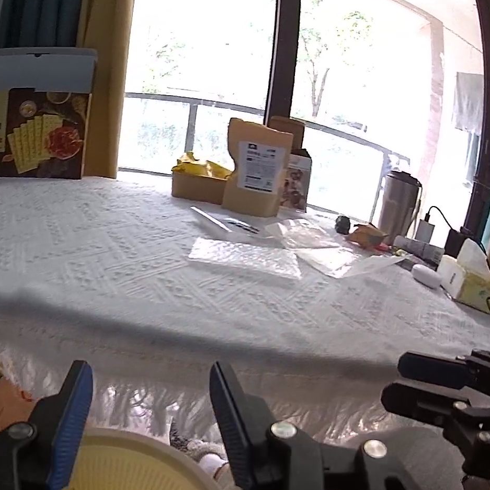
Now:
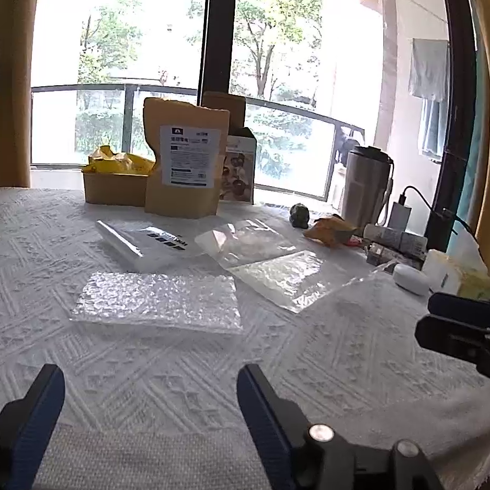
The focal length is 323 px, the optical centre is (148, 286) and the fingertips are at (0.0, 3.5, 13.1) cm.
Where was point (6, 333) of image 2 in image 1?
[144, 263]
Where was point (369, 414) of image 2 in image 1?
[384, 335]
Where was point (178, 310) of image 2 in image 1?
[259, 263]
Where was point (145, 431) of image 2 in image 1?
[248, 315]
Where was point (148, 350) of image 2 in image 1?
[243, 281]
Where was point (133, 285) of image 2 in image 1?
[227, 247]
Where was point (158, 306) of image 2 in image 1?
[247, 259]
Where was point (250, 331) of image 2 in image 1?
[306, 282]
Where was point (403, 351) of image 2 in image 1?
[411, 313]
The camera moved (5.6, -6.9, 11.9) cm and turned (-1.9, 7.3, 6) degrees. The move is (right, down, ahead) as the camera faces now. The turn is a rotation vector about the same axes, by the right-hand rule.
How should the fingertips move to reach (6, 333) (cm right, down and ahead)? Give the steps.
Match in image 1: (144, 263)
Lens distortion: too large to triangulate
Depth by eye ≈ 22.4 cm
Right of the camera ≈ -10.7 cm
Down from the camera ≈ 3.5 cm
Offset = (right, down, depth) − fingertips = (-10.7, 3.5, 22.4) − (0.0, 3.5, 13.1) = (-10.7, 0.0, 9.3) cm
Between the fingers? no
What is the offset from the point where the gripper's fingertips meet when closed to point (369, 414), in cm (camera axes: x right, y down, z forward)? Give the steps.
Match in image 1: (384, 335)
Lens distortion: too large to triangulate
Depth by eye ≈ 16.5 cm
Right of the camera ≈ 14.7 cm
Down from the camera ≈ 8.5 cm
Offset = (right, down, depth) − fingertips = (14.7, 8.5, 16.5) − (0.0, 3.5, 13.1) = (14.7, 5.0, 3.4) cm
Between the fingers? no
